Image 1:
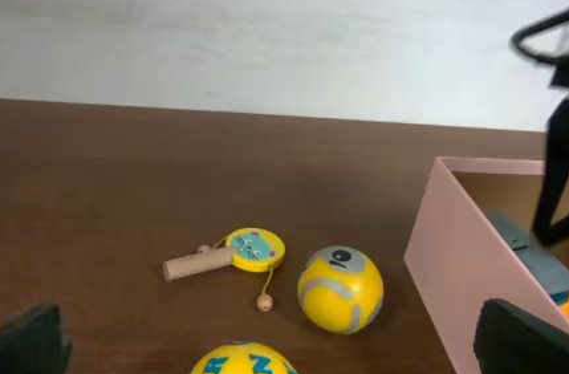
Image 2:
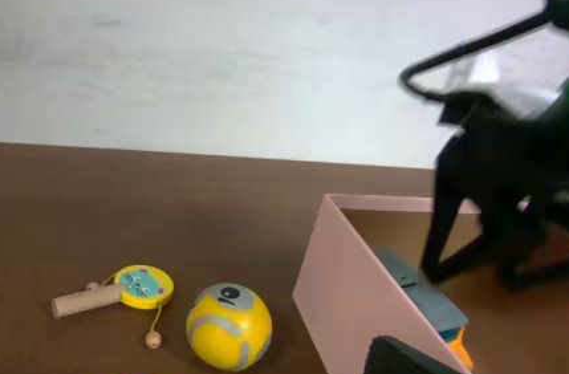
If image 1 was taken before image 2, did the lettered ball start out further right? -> yes
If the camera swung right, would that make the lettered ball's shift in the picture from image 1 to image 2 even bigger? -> yes
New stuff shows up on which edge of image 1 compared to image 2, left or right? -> left
